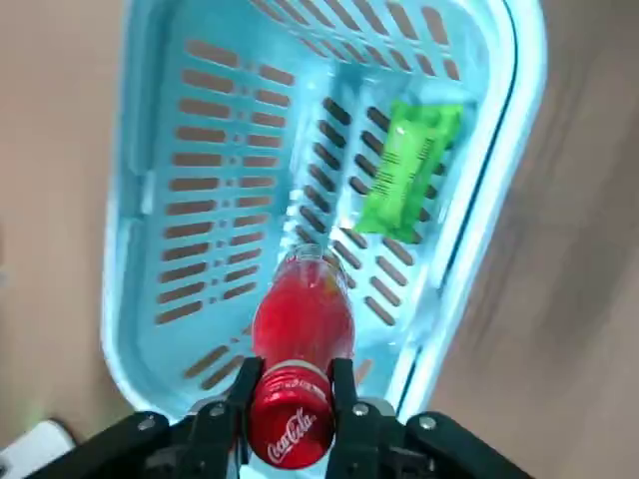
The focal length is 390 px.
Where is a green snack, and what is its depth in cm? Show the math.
Location: (404, 170)
Edges: (387, 236), (429, 105)
Size in the image = sqrt((429 - 387)^2 + (236 - 105)^2) = 138 px
True size ≈ 11.4 cm
Distance = focal length * true size / size in the image = 390 * 11.4 / 138 = 32.2 cm
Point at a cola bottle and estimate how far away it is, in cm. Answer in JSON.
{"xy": [301, 330], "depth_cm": 15.8}
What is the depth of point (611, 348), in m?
0.302
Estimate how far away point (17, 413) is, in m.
0.788
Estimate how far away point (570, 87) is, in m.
0.285
